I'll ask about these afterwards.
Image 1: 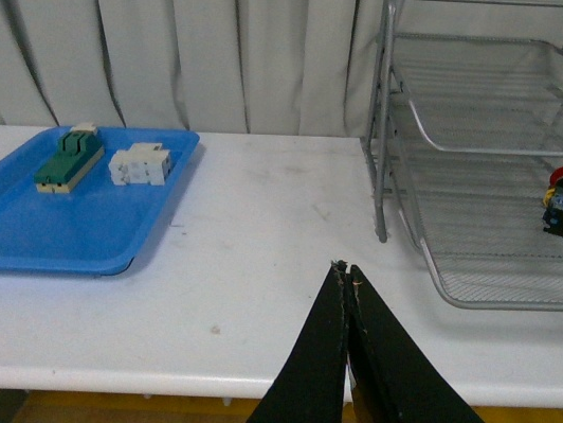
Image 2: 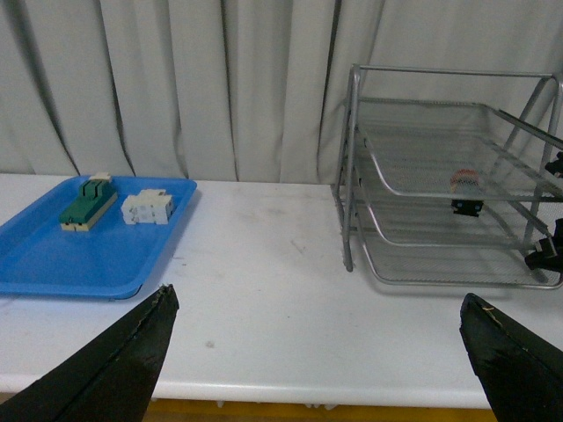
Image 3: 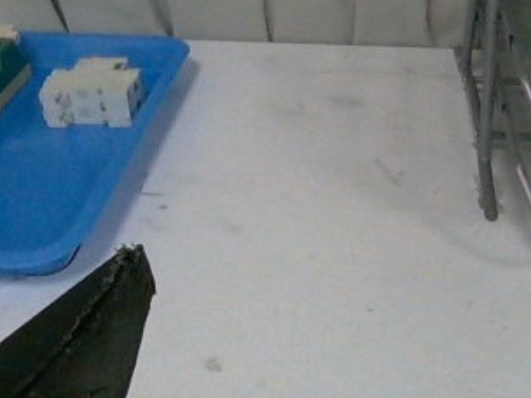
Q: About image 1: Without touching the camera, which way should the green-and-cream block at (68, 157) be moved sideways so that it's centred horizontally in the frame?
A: Right.
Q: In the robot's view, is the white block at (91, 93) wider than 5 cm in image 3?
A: Yes.
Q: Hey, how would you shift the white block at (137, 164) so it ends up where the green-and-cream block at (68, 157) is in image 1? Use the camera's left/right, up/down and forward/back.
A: 11.3 cm to the left, 1.2 cm up, 2.1 cm forward.
